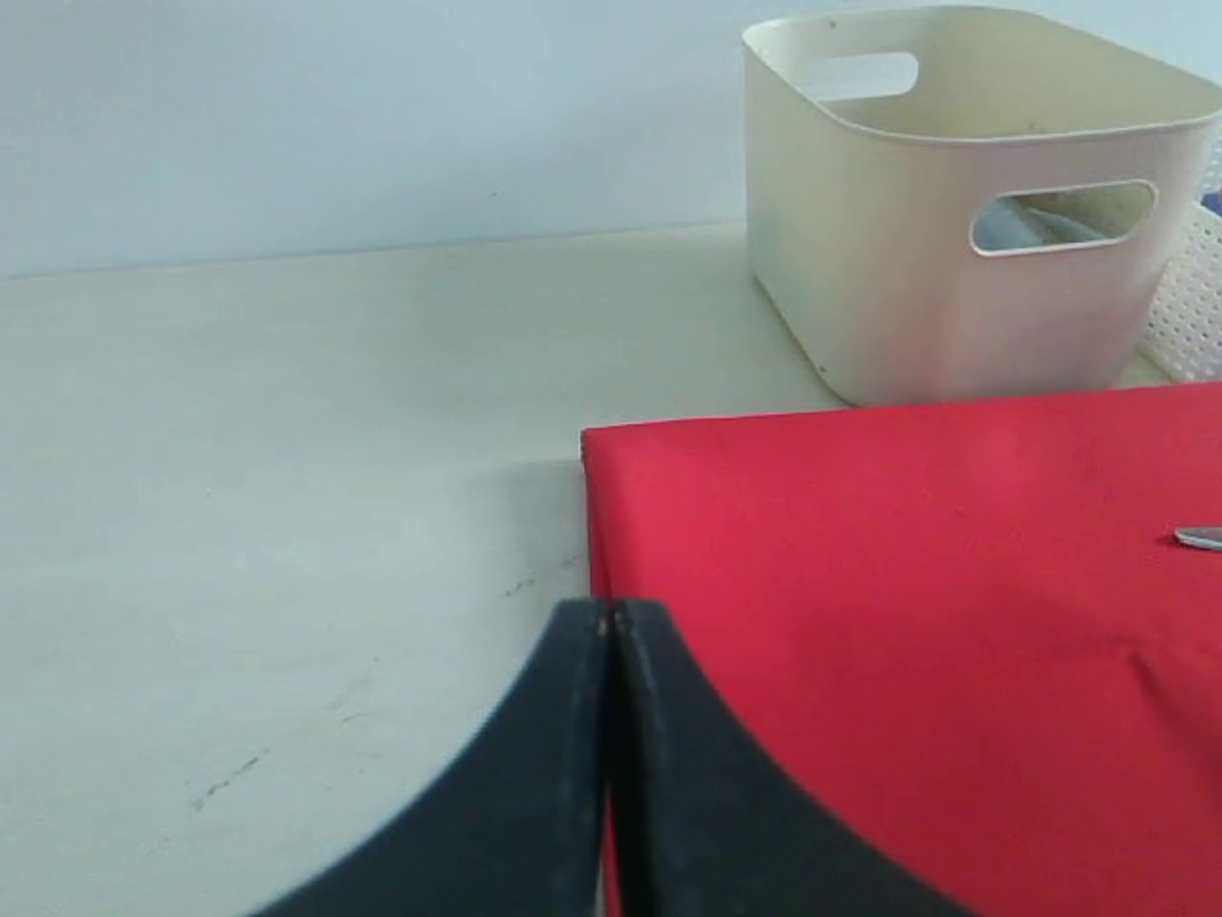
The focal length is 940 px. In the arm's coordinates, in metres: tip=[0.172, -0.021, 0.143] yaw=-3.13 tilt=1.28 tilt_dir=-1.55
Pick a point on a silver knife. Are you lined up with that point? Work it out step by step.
Silver knife: at (1207, 535)
Going straight down, the gripper lands: below the picture
Error right in the picture ≈ 0.226 m
Error up in the picture ≈ 0.193 m
Picture right, in the arm's axes = (cos(yaw), sin(yaw)) = (cos(-3.13), sin(-3.13)) = (-1.000, -0.012)
Picture up, in the arm's axes = (-sin(yaw), cos(yaw)) = (0.012, -1.000)
Move = error right * picture right + error up * picture up = 0.226 * (-1.000, -0.012) + 0.193 * (0.012, -1.000) = (-0.224, -0.196) m
Goal = tip + move = (0.172, -0.021) + (-0.224, -0.196) = (-0.052, -0.217) m
Distance to move = sqrt((-0.224)^2 + (-0.196)^2) = 0.298 m
Lined up (within 0.02 m)? 0.298 >= 0.02, so no
